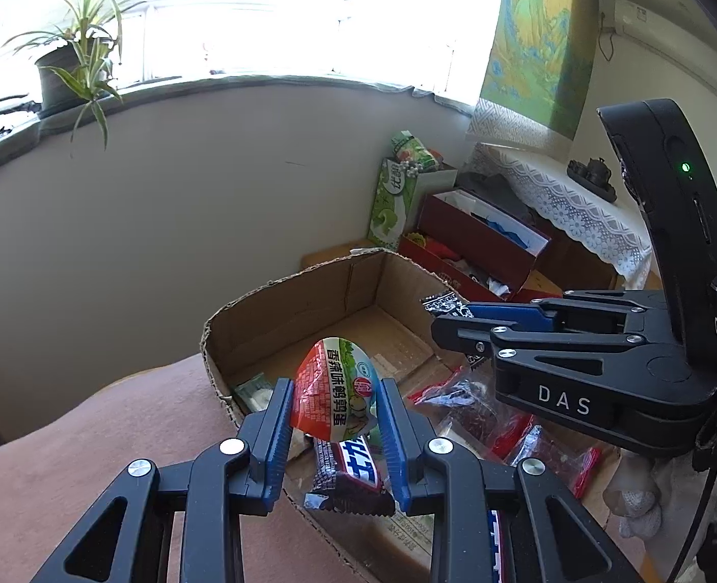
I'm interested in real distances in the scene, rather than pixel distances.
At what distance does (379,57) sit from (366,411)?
1.79 m

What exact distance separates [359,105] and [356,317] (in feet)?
1.79

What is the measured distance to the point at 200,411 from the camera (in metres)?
0.19

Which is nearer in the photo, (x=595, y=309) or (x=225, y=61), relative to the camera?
(x=595, y=309)

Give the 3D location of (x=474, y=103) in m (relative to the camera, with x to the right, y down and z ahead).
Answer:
(0.366, -0.579, 0.791)

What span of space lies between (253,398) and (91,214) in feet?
1.47

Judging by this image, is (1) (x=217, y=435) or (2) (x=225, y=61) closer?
(1) (x=217, y=435)

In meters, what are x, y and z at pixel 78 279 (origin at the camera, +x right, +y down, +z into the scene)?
(-0.493, -0.030, 0.390)

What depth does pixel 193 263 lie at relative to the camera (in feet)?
1.85

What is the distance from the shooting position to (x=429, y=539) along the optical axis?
11.3 cm

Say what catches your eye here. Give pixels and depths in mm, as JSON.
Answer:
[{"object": "open brown cardboard box", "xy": [292, 294], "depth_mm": 219}, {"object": "dark brown chocolate bar", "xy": [353, 473], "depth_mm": 126}]

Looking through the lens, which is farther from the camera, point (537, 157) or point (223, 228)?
point (537, 157)

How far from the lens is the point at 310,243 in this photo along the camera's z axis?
76.4 cm

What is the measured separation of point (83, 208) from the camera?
1.128 ft

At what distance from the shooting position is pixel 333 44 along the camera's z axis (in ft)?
3.75

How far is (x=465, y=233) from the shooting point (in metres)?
0.70

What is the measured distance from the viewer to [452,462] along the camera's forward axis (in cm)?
6.9

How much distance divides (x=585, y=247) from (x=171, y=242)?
1097mm
